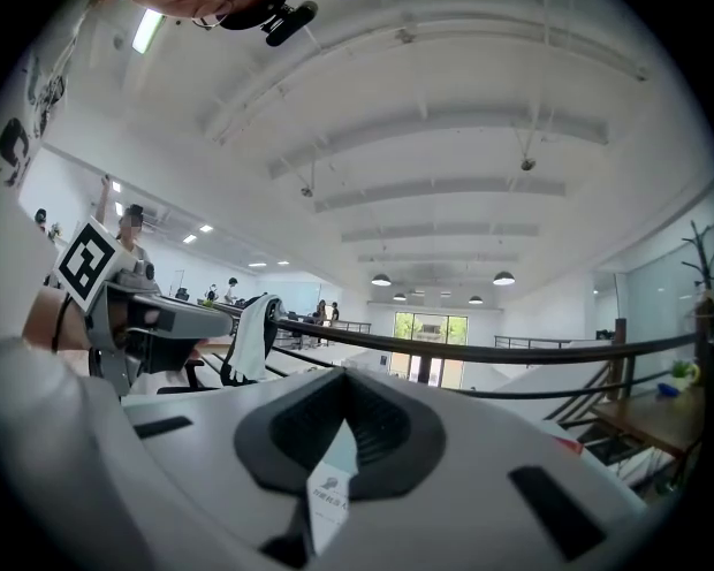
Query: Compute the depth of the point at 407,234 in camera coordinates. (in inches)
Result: 175.7 in
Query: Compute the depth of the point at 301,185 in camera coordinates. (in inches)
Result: 121.8 in
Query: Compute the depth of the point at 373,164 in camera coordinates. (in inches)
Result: 105.9 in
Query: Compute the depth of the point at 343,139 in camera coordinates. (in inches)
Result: 84.5 in
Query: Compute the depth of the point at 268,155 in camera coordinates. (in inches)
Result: 94.0 in
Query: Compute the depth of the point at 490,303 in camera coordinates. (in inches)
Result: 212.4 in
